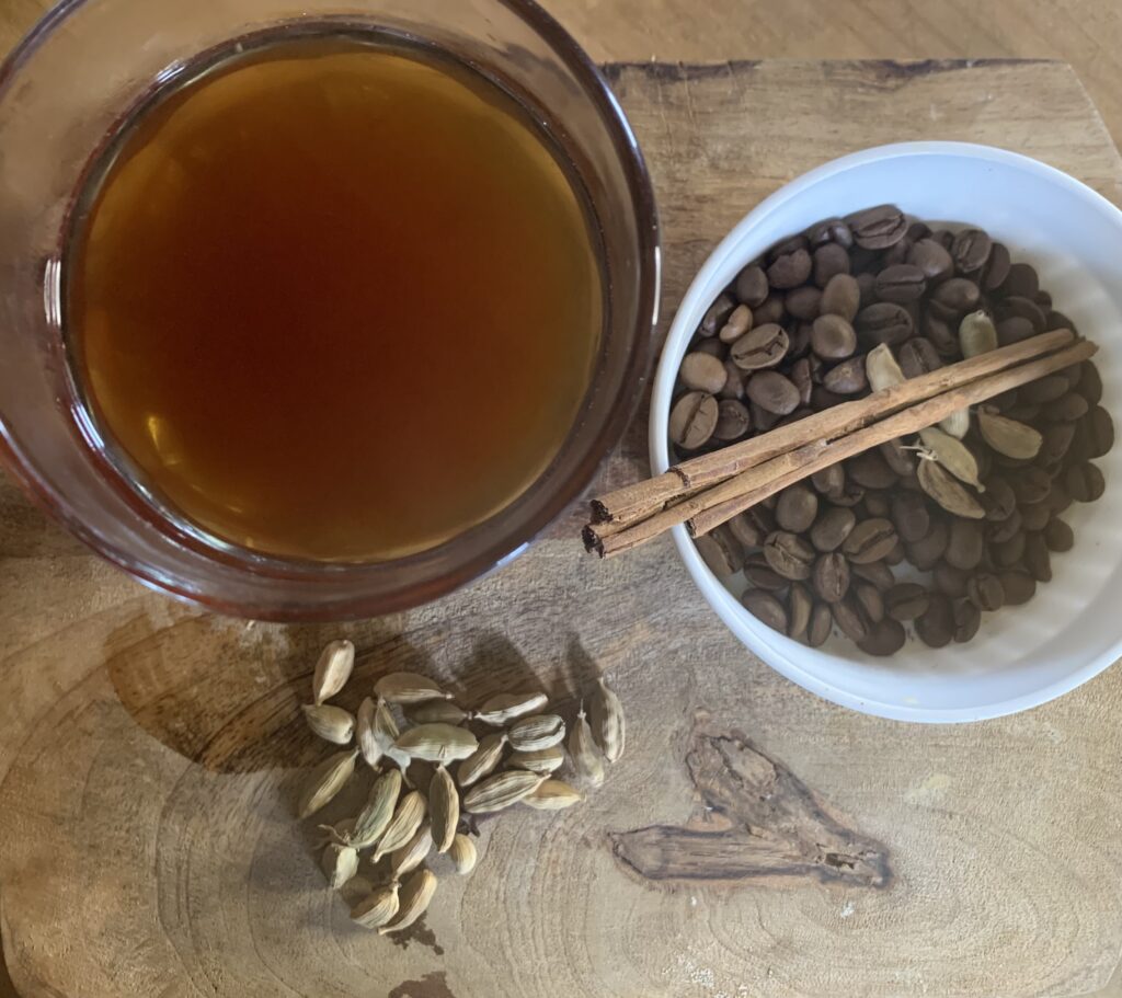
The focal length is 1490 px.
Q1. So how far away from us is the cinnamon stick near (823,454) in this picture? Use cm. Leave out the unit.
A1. 25.7

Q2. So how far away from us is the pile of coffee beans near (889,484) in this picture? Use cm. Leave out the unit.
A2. 26.6

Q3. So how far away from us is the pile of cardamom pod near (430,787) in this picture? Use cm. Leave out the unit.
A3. 27.2

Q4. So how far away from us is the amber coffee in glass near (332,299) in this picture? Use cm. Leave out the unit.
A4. 24.4

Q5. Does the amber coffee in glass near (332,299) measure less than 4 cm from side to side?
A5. No.

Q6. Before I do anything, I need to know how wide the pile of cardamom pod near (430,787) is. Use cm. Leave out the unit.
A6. 6.0

